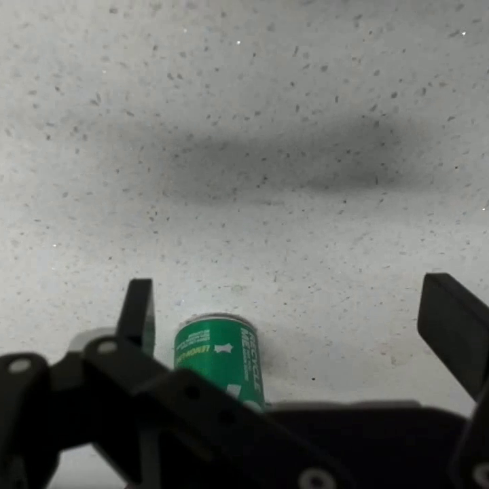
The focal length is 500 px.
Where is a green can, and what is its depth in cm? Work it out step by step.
Pixel: (217, 337)
Opposite edges: (179, 327), (260, 369)
Apparent size = sqrt((260 - 179)^2 + (369 - 327)^2) = 91 px
Actual size: about 5.9 cm
Distance from the camera = focal length * actual size / apparent size = 500 * 5.9 / 91 = 32.4 cm
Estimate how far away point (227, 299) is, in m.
0.315
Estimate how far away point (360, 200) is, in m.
0.257
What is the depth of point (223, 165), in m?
0.240
